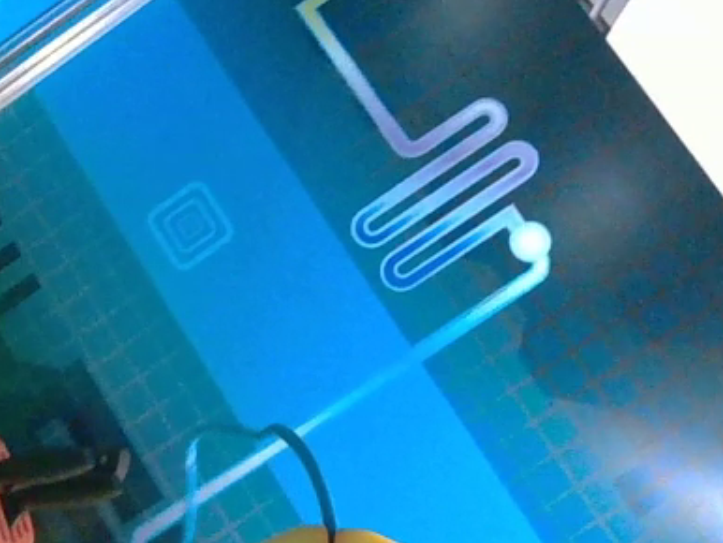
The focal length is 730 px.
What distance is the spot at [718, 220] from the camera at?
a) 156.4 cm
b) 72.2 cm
b) 72.2 cm
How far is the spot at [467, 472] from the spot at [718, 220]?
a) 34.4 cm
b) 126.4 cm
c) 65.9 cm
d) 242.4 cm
a) 34.4 cm
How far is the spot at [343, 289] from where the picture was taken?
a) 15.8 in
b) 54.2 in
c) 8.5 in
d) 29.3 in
d) 29.3 in
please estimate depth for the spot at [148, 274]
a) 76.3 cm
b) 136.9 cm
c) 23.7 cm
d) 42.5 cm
a) 76.3 cm
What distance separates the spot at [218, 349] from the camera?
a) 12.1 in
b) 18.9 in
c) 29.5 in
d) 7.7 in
c) 29.5 in
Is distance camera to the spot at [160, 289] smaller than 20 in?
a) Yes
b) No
b) No
